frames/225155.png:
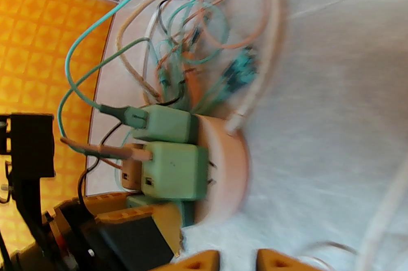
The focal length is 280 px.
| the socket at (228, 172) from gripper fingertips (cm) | 11.2 |
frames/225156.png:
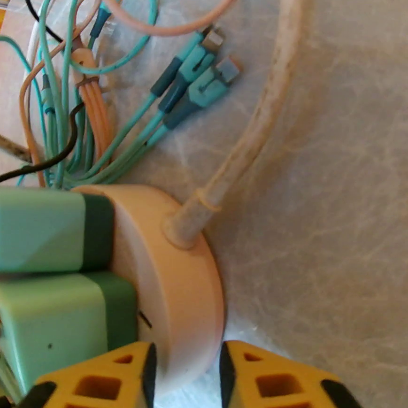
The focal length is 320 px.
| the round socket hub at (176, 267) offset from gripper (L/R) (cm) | left 0.3 |
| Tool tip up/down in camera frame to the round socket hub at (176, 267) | up |
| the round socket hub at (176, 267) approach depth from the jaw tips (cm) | 1.9 |
